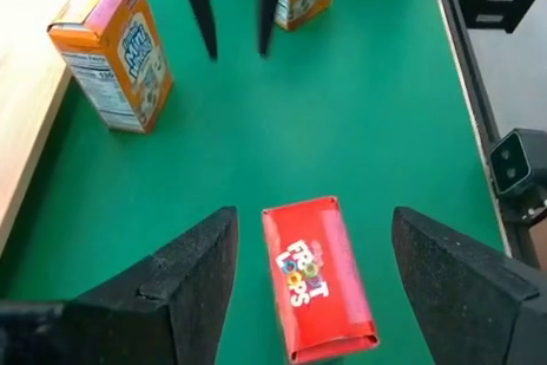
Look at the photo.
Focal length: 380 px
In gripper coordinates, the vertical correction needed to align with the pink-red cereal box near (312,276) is 2.3 inches down.
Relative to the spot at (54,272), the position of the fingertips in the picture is higher.
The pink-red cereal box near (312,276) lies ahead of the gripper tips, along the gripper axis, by 2.1 inches.
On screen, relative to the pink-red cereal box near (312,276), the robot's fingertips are higher.
